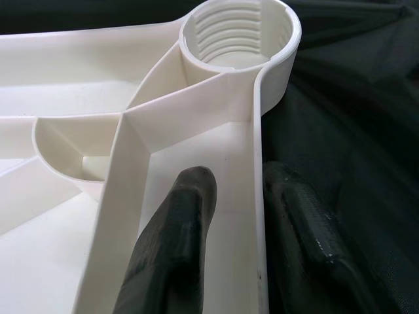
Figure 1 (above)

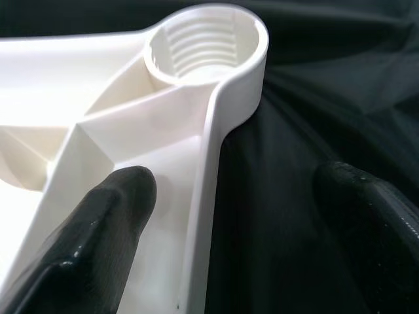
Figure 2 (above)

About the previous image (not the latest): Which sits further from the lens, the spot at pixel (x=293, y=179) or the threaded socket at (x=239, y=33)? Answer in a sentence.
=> Of the threaded socket at (x=239, y=33) and the spot at pixel (x=293, y=179), the more remote from the camera is the threaded socket at (x=239, y=33).
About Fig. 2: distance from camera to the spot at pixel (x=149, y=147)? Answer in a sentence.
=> The estimated depth of the spot at pixel (x=149, y=147) from the camera is 13.1 cm.
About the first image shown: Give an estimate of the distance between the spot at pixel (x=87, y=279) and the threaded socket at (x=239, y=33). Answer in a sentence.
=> The actual distance between the spot at pixel (x=87, y=279) and the threaded socket at (x=239, y=33) is close to 15.2 cm.
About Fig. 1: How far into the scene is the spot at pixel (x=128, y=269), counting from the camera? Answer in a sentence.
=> Along the camera's viewing axis, the spot at pixel (x=128, y=269) is 6.1 cm out.
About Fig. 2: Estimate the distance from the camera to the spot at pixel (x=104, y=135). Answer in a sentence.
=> The spot at pixel (x=104, y=135) sits 12.1 cm from the camera.
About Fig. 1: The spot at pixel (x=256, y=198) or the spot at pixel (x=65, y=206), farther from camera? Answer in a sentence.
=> As for the spot at pixel (x=256, y=198) and the spot at pixel (x=65, y=206), the farther away is the spot at pixel (x=65, y=206).
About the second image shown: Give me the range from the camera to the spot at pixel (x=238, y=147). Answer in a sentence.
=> Relative to the camera, the spot at pixel (x=238, y=147) sits at a depth of 13.0 cm.
